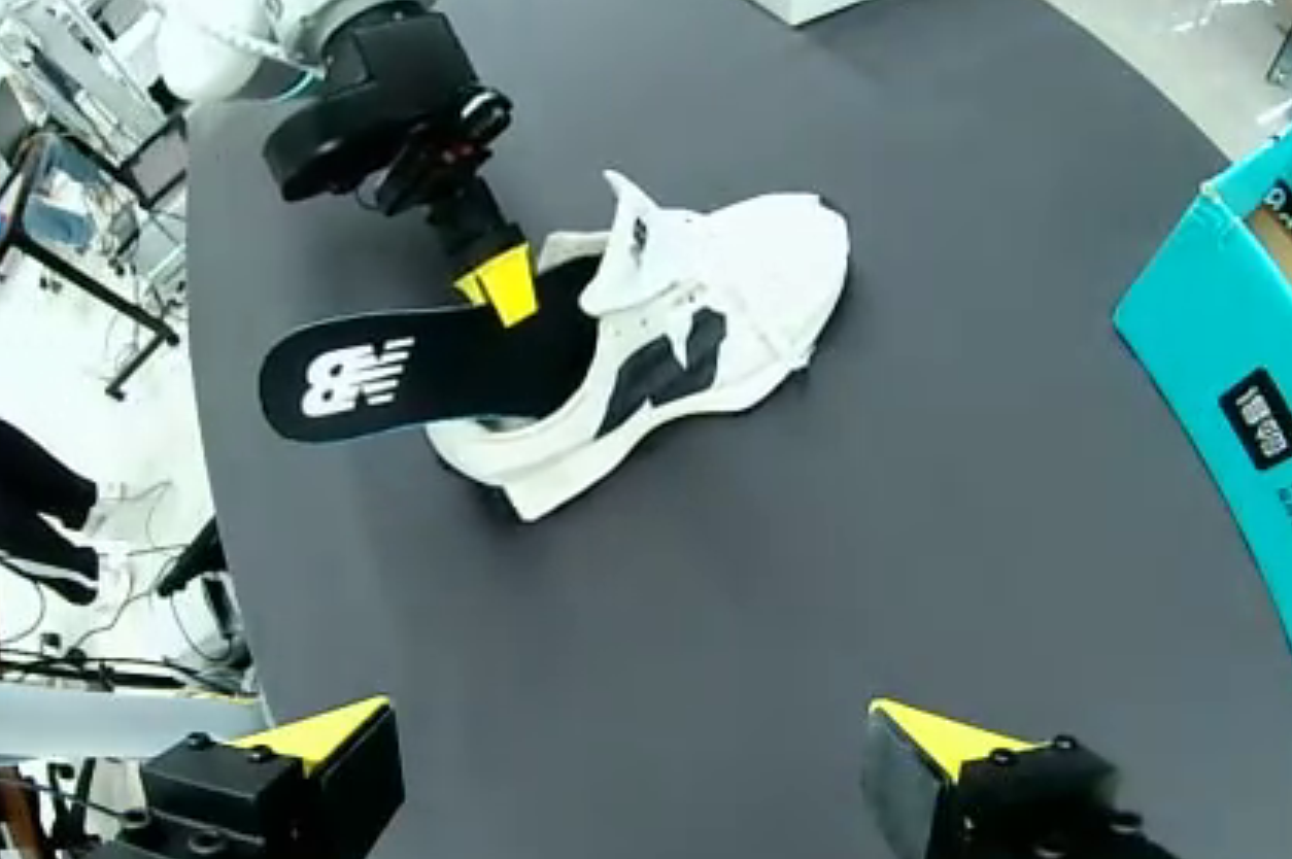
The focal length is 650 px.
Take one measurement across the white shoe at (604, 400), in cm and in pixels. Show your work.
Real span ≈ 25.4 cm
Edges: (520, 517), (751, 199)
Span in pixels = √((751 − 520)² + (517 − 199)²) = 393 px
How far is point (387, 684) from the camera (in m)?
0.409
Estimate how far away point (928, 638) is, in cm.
34.4
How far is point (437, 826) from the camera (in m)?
0.375
